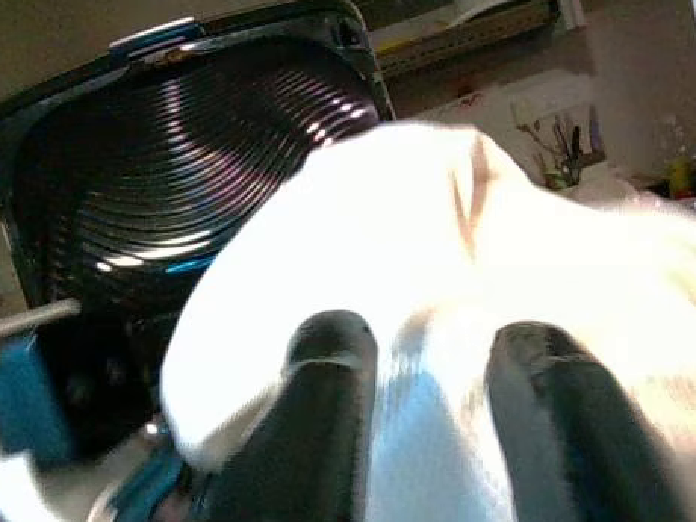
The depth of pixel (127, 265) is 30.4 in.
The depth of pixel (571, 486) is 2.4 in.
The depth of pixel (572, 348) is 3.4 in.
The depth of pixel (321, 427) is 2.8 in.
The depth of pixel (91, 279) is 30.7 in.
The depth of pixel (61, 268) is 31.2 in.
